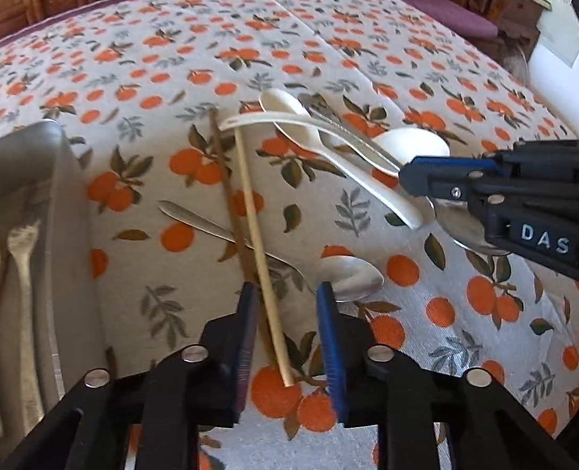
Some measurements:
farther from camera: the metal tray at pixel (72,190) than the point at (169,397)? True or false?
True
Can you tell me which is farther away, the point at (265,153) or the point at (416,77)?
point at (416,77)
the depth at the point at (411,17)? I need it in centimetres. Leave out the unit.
46.2
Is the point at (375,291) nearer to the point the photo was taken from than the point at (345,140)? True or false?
True
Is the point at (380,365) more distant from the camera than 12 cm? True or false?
False
